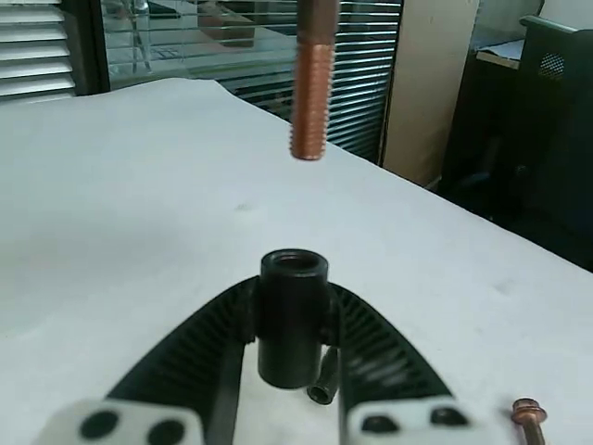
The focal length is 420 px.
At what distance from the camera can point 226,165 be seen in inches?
19.63

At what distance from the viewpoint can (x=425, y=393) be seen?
8.5cm

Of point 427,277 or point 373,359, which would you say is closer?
point 373,359

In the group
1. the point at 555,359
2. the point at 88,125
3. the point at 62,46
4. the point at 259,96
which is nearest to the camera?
the point at 555,359

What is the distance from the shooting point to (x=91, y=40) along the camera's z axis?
63.0 cm

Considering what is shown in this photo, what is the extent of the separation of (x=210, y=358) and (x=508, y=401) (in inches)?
9.70

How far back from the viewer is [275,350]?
0.411ft

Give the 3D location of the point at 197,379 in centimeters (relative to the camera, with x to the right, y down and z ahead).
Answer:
(-2.3, 3.3, 8.8)

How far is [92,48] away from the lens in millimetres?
638

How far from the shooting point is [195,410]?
0.261 feet

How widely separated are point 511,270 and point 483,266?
0.085 feet

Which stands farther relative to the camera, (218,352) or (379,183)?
(379,183)

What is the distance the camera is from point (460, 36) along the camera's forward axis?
1058 millimetres

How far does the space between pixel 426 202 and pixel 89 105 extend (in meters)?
0.480

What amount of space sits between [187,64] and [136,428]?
83.2cm

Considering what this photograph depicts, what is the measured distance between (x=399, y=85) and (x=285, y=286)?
3.201ft

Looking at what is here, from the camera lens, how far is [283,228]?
0.404 meters

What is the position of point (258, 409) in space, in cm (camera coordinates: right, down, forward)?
(-2.8, 11.1, 25.0)

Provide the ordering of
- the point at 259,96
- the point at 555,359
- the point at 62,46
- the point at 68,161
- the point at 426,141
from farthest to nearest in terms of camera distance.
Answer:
the point at 426,141, the point at 259,96, the point at 62,46, the point at 68,161, the point at 555,359

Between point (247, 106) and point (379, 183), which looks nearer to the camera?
point (379, 183)

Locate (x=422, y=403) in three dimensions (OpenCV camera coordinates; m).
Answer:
(0.023, 0.035, 0.081)

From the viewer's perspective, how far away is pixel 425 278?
0.365 meters
